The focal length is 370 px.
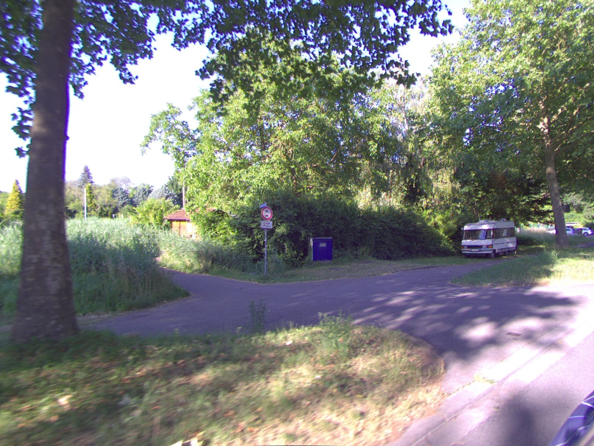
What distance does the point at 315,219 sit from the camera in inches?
752

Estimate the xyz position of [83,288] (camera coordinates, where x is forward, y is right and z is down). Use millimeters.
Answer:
(10867, -6284, 1855)

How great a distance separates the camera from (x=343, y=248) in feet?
70.1

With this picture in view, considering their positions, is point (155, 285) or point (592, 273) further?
point (155, 285)

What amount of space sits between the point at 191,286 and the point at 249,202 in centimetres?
584

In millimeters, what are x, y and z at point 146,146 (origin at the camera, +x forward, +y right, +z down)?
(23382, -9554, -4651)

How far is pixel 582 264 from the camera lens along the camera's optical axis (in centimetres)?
1105

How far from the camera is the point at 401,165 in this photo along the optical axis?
26.1 metres

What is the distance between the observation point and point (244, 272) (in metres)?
17.1

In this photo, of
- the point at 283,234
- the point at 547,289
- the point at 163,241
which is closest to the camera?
the point at 547,289

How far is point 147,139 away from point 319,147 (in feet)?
36.1

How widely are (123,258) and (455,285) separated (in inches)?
439

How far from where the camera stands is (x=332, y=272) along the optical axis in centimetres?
1641

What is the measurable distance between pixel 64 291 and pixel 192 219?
1102 centimetres

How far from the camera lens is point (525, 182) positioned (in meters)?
34.4

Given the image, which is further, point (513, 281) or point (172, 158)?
point (172, 158)

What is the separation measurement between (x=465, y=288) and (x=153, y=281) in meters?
9.59

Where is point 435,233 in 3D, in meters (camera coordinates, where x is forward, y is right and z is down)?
(28.25, 10.63, 0.80)

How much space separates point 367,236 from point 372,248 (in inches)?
29.2

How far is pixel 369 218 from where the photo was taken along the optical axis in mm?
22751

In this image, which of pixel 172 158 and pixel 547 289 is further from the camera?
pixel 172 158

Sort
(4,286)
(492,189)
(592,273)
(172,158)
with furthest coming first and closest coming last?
1. (492,189)
2. (172,158)
3. (4,286)
4. (592,273)

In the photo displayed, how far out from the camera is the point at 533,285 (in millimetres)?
9524
